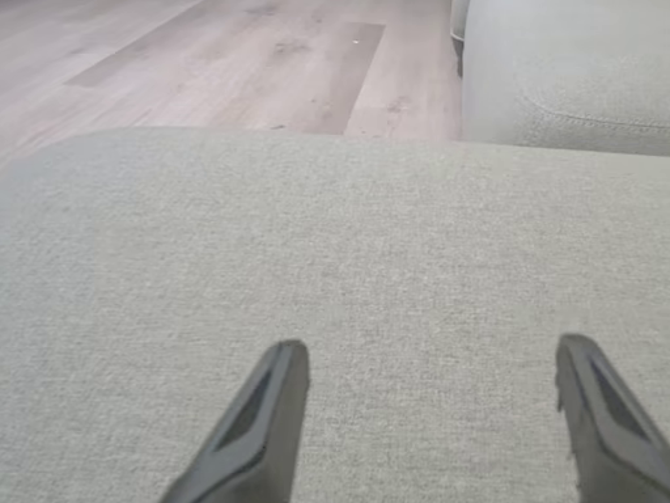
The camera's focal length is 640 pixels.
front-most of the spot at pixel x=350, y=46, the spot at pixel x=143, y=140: the spot at pixel x=143, y=140
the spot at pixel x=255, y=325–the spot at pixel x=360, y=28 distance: 2.3 meters
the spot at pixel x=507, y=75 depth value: 0.8 meters
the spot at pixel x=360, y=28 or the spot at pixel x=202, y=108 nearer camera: the spot at pixel x=202, y=108
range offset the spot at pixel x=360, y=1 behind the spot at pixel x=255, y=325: 2.5 meters
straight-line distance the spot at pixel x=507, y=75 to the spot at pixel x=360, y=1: 2.2 meters
